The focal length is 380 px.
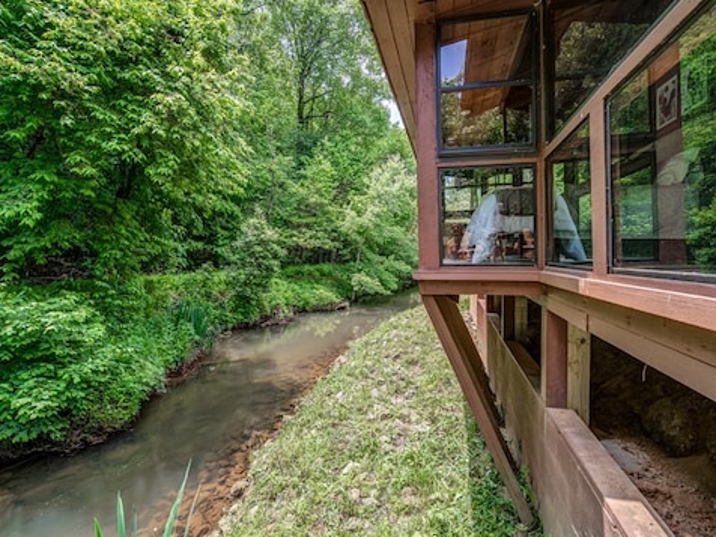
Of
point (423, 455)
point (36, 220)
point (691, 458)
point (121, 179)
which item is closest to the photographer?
point (691, 458)

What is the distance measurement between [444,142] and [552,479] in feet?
8.37

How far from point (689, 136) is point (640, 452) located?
203cm

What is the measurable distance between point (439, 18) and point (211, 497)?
5.10 m

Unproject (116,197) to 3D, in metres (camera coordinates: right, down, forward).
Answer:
(-4.00, -1.19, 6.65)

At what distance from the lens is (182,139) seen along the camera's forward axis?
21.0 ft

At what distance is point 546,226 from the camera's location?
256 centimetres

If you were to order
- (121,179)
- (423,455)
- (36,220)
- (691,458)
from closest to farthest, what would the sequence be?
(691,458)
(423,455)
(36,220)
(121,179)

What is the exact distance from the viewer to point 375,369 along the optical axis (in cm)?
658

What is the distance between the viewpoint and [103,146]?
5.57m

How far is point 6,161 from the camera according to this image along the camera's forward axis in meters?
5.73

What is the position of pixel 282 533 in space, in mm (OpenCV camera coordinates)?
(-607, 2200, 3191)

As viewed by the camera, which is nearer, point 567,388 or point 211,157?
point 567,388

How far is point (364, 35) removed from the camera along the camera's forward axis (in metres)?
17.7

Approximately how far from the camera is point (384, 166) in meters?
15.6

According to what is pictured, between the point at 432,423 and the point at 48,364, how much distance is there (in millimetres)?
4687

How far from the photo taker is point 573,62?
235 cm

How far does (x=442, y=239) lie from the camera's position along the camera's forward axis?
2869 millimetres

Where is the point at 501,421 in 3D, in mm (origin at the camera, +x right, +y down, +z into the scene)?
(1855, 1954, 4652)

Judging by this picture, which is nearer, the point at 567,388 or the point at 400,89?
the point at 567,388

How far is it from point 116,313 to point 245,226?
4.70 m

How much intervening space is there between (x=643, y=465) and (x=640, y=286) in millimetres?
1695

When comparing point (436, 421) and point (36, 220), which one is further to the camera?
point (36, 220)
